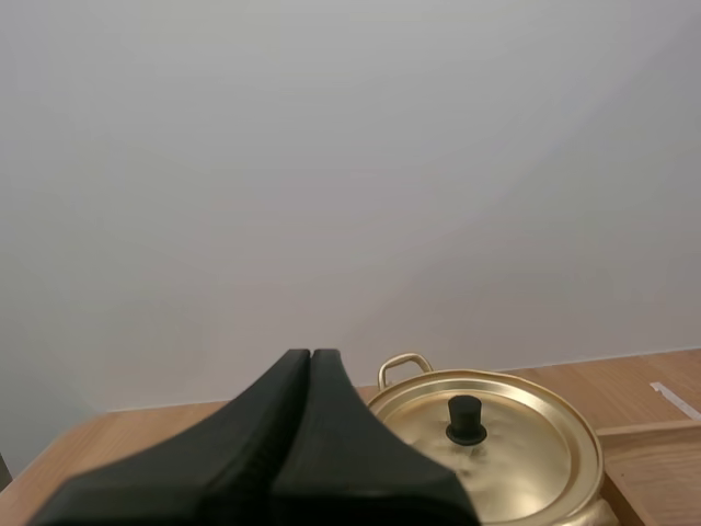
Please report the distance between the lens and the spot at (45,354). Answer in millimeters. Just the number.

502

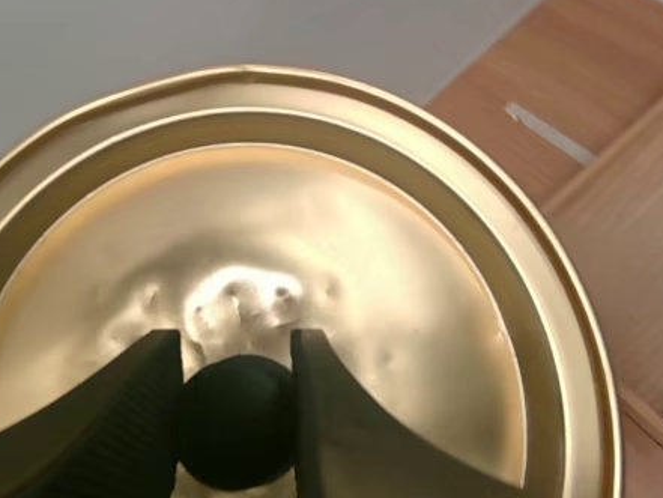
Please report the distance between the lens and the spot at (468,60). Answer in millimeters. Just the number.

529

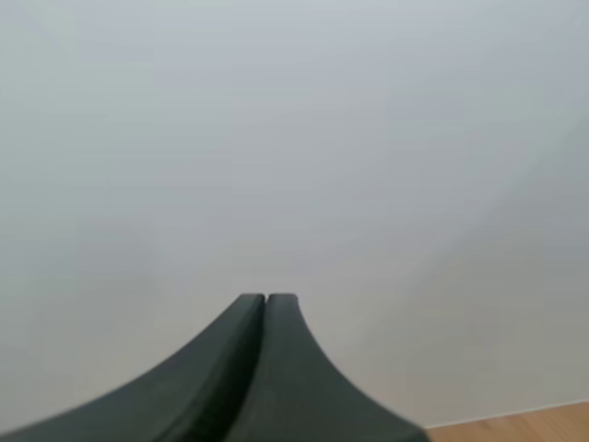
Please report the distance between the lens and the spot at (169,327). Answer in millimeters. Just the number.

541

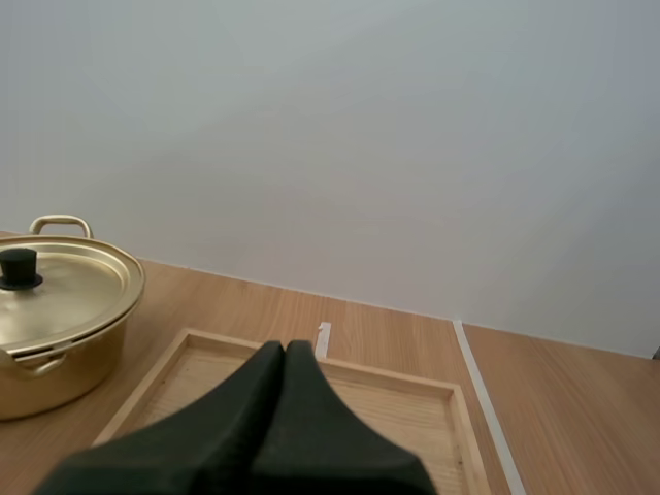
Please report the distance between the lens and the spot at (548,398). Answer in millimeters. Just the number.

403

